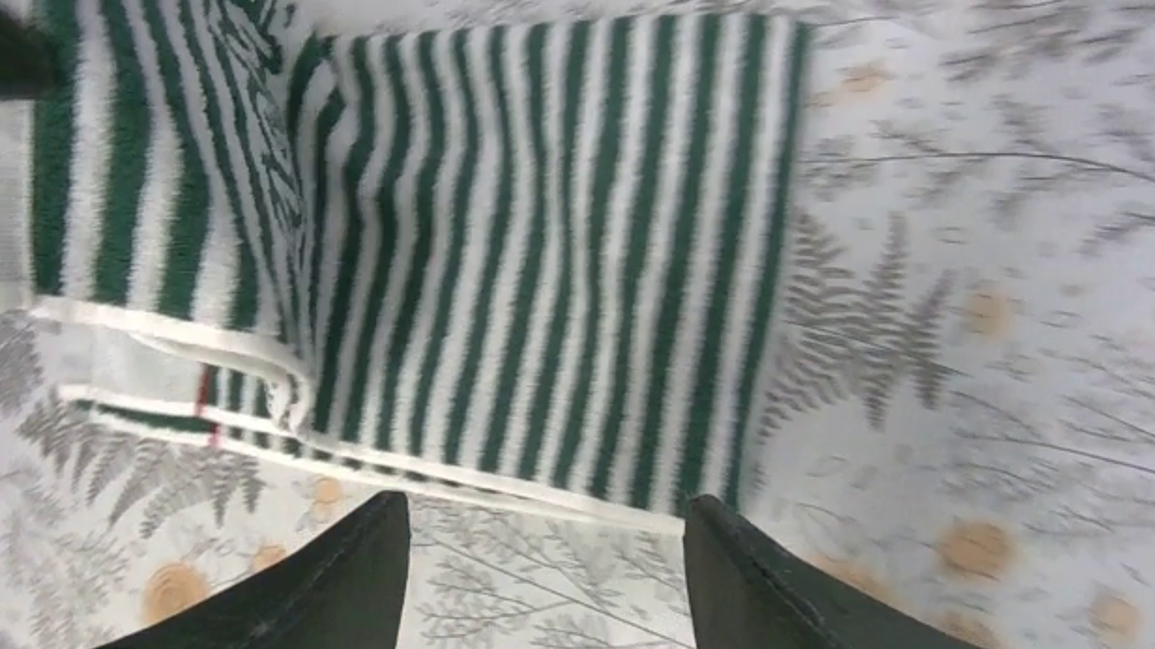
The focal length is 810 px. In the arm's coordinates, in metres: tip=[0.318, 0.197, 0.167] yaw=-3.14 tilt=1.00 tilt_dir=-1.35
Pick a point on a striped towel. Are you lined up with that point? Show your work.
Striped towel: at (405, 249)
Going straight down, the gripper lands at: (694, 494)
Error right in the image ≈ -0.121 m
Error up in the image ≈ 0.104 m
Image right, in the arm's axes = (cos(yaw), sin(yaw)) = (cos(-3.14), sin(-3.14)) = (-1.000, -0.002)
Image up, in the arm's axes = (-sin(yaw), cos(yaw)) = (0.002, -1.000)
Move = error right × image right + error up × image up = -0.121 × (-1.000, -0.002) + 0.104 × (0.002, -1.000) = (0.121, -0.104) m
Target = tip + move = (0.318, 0.197) + (0.121, -0.104) = (0.439, 0.093) m
Distance to move = √(0.121² + (-0.104)²) = 0.160 m
Lined up (within 0.02 m)? 0.160 ≥ 0.02, so no
